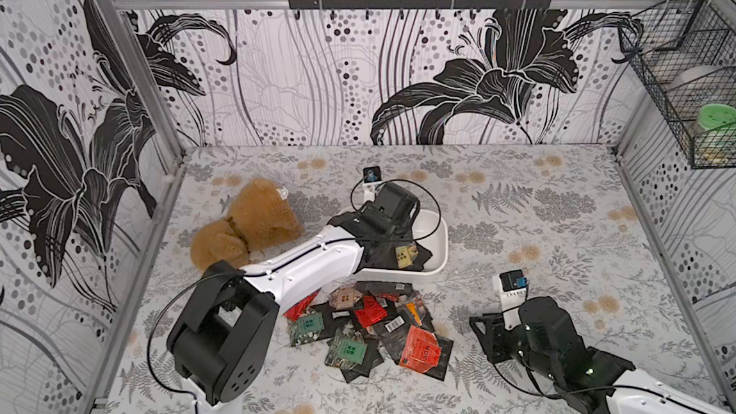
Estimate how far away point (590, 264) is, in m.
1.019
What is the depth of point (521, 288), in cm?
75.8
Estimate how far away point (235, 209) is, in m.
0.982
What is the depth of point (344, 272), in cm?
63.6
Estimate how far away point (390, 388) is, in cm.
85.2
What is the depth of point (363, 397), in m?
0.843
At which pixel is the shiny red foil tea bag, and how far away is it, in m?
(300, 307), 0.931 m
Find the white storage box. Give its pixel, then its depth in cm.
(430, 227), 107.7 cm
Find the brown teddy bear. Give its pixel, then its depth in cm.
(261, 215), 96.9 cm
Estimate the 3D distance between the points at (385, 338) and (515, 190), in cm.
50.1
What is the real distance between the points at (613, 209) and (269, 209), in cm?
80.2
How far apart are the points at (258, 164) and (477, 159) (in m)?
0.570
